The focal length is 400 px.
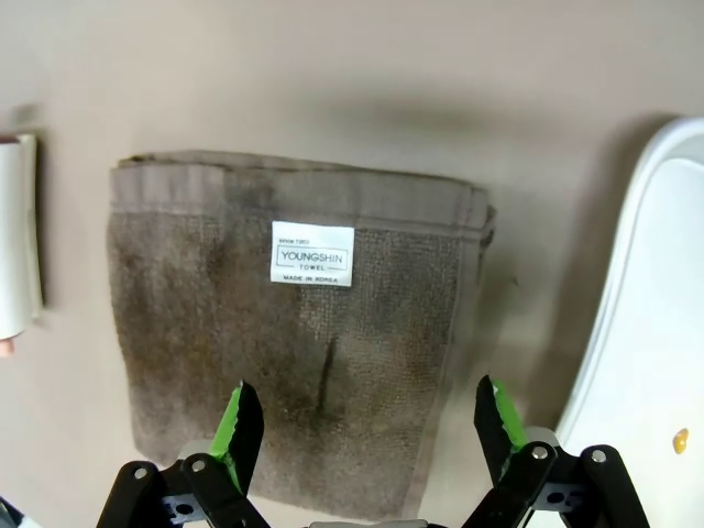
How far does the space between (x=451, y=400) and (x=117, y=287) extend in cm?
16.2

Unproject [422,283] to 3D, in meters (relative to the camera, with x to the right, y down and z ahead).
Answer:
(0.026, 0.004, 0.144)

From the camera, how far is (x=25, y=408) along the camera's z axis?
9.04 inches

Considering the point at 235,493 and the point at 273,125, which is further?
the point at 273,125

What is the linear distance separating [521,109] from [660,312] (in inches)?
4.27

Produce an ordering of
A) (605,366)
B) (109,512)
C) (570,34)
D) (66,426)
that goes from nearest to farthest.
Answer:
(109,512), (570,34), (605,366), (66,426)

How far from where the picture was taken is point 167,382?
17.7cm

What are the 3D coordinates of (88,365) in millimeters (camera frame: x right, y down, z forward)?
(-158, 56, 200)

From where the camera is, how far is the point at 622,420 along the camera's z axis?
0.156 m

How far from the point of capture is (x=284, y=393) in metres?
0.167

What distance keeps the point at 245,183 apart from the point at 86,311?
0.131 metres

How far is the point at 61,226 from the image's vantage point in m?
0.180

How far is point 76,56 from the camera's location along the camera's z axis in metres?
0.155

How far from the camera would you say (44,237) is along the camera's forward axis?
0.184 meters

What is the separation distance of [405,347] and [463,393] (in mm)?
39

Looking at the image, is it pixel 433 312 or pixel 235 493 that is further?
pixel 433 312

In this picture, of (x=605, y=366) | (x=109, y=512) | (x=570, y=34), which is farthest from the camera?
(x=605, y=366)

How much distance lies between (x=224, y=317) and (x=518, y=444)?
122 millimetres

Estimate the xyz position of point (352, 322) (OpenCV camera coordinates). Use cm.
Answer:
(0.0, 2.0, 15.4)

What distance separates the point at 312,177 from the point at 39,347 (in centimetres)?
22.2

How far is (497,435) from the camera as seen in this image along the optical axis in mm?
105

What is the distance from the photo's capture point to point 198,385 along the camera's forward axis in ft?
0.572
